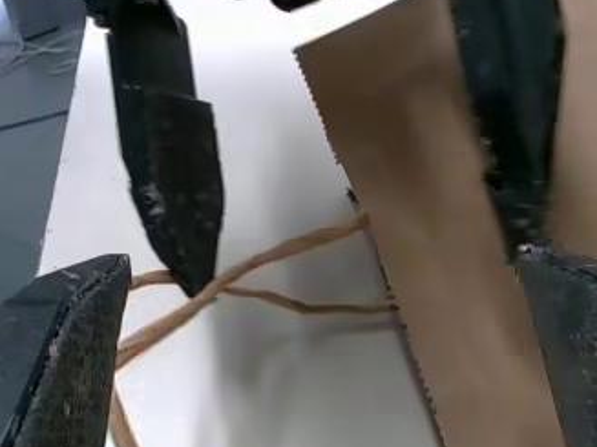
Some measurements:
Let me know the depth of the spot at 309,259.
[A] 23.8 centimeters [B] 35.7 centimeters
A
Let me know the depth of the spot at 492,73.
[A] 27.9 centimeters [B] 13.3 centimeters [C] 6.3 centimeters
B
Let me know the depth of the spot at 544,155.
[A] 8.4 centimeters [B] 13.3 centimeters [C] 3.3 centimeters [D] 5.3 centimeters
B
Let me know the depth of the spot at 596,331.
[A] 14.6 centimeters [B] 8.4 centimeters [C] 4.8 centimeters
B
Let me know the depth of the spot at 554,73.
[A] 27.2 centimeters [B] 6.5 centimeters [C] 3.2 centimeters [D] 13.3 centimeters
D
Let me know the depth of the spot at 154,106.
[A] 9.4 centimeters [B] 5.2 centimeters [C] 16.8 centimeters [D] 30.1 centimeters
C
